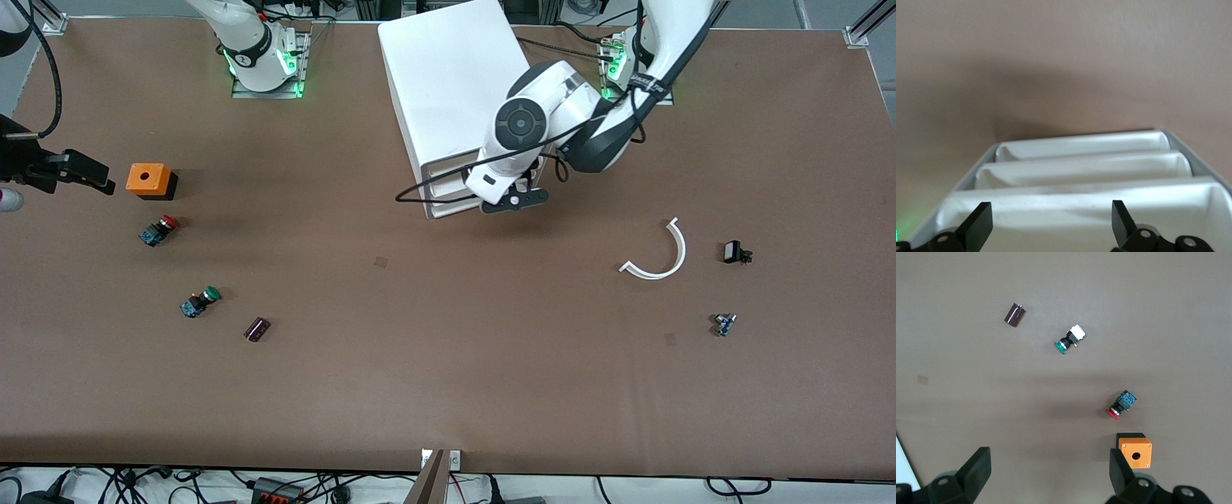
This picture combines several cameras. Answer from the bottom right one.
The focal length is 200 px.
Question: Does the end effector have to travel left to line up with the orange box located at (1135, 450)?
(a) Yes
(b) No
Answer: (b) No

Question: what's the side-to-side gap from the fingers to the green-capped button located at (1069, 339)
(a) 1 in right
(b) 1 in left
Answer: (a) 1 in right

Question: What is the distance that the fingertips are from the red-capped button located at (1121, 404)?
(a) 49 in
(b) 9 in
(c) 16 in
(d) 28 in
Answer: (c) 16 in

